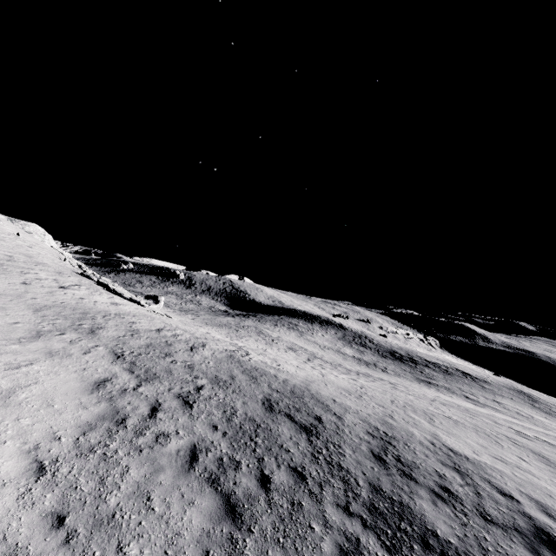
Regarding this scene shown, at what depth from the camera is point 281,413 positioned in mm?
10273

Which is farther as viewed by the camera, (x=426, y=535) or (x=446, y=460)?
(x=446, y=460)

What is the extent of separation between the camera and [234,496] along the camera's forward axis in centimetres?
624

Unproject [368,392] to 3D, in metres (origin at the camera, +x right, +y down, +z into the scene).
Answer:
(5.44, 6.84, 16.66)

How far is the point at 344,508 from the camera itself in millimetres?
6594

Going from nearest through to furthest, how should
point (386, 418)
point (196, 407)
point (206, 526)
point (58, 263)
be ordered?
point (206, 526) → point (196, 407) → point (386, 418) → point (58, 263)

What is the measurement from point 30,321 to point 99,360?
13.2ft

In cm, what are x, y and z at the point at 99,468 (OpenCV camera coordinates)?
(-385, 412, 600)

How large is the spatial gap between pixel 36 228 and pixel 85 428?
57.9m

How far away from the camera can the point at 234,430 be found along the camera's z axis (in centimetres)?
855

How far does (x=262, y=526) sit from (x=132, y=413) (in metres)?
4.74

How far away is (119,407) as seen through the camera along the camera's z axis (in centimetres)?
821

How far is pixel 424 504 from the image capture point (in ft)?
23.8

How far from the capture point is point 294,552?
5.32 metres

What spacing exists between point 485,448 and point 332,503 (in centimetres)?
919

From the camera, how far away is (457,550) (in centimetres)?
612

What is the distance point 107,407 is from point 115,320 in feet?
27.8

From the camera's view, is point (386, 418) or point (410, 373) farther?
point (410, 373)

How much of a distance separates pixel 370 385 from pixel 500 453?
953cm

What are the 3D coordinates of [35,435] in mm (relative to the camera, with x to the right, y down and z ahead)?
(-5503, 3574, 6301)

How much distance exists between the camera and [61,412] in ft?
23.8

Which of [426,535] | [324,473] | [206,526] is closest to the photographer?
[206,526]

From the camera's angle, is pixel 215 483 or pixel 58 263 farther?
pixel 58 263
